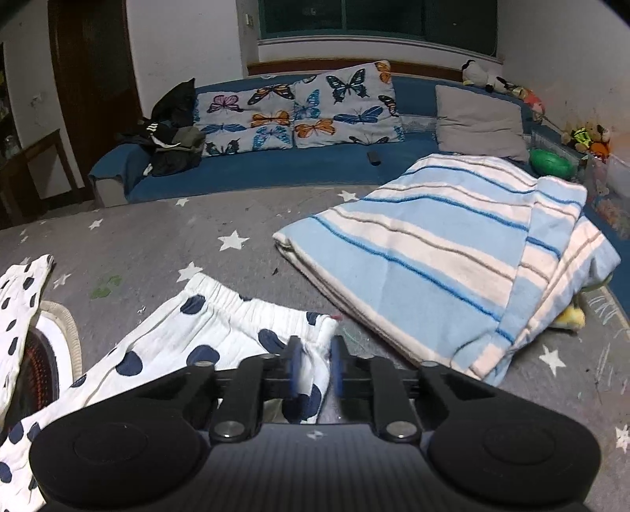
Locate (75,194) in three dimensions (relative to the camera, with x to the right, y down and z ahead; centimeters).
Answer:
(-225.8, -73.8, 203.6)

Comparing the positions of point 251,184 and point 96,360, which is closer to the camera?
point 96,360

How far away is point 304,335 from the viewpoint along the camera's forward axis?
0.551 ft

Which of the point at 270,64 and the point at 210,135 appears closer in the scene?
the point at 210,135

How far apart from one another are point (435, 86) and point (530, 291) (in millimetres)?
1769

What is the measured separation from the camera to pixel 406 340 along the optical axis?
0.15 metres

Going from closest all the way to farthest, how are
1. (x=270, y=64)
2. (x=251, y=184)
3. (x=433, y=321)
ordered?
(x=433, y=321) → (x=251, y=184) → (x=270, y=64)

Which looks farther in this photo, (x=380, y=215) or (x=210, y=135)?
(x=210, y=135)

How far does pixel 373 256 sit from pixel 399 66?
2.04 m

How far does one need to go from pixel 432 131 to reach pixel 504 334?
1743 millimetres

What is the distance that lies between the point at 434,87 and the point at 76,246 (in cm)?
183.0

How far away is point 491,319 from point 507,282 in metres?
0.02

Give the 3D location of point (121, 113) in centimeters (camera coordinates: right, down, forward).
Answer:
(-148.6, -122.5, 165.8)

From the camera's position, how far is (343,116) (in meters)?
1.41

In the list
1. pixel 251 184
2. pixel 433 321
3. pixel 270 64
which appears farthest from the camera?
pixel 270 64

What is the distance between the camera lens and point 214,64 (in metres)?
1.45

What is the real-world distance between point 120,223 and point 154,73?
190.6cm

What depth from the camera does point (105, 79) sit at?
4.825ft

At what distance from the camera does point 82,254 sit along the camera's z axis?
0.871ft

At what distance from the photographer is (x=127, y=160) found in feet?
3.60

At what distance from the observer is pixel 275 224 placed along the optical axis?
276 mm

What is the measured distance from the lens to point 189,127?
131.1 centimetres

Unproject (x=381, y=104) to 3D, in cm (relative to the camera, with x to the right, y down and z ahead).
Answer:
(37.1, -91.3, 138.4)
